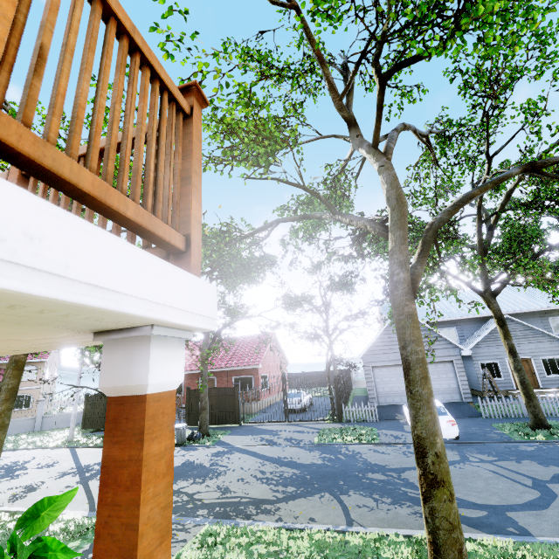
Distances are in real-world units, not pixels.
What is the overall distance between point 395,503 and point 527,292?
2883 centimetres

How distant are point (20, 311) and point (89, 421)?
90.3 ft

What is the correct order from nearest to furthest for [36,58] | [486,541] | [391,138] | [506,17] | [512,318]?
[36,58], [506,17], [486,541], [391,138], [512,318]

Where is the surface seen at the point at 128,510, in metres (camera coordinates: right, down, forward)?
(-0.46, 0.71, 0.85)

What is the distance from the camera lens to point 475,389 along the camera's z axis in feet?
72.3

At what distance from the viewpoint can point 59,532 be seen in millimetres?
7098

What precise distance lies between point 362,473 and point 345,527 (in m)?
3.25

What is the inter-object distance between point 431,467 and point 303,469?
6.85m

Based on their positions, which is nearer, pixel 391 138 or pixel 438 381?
pixel 391 138

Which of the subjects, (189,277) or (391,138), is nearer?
(189,277)

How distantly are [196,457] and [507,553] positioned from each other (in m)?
11.5

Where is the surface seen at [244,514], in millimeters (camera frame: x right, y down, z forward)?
(-941, 6241, 7438)

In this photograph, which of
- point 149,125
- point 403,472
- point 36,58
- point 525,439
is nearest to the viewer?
point 36,58

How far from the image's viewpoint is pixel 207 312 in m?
1.17

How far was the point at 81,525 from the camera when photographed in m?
7.49

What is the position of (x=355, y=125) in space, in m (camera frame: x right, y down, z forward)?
(2.12, -4.33, 7.86)

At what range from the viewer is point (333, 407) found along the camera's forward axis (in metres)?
19.0

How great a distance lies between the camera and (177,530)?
6.85 m

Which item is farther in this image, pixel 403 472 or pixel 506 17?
pixel 403 472

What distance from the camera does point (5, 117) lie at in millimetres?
600

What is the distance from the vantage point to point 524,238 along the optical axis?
1344 centimetres

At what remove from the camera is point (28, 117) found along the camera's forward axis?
666 millimetres

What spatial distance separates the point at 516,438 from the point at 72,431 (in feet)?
79.6
